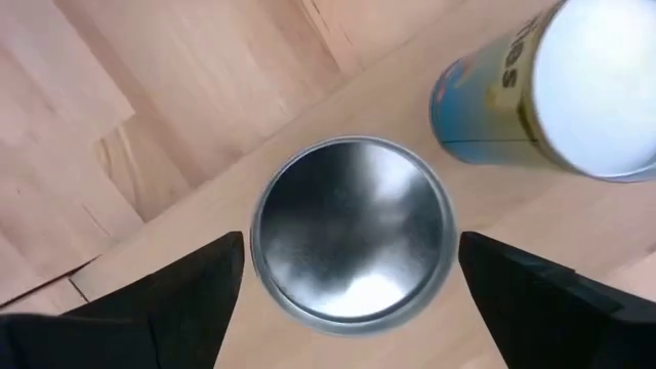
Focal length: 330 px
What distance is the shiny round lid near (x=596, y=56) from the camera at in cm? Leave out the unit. 10.4
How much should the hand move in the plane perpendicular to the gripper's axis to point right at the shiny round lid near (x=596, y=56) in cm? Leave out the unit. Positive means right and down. 7.5, -5.8
